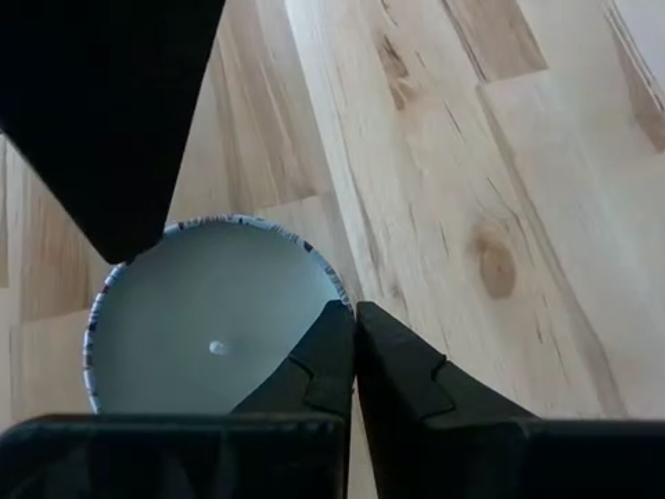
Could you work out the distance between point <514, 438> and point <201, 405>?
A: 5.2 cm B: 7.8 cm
B
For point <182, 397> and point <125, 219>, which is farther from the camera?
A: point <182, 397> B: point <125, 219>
A
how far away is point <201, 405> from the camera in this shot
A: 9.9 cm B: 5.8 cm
A
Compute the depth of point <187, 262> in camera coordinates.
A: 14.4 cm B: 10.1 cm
B
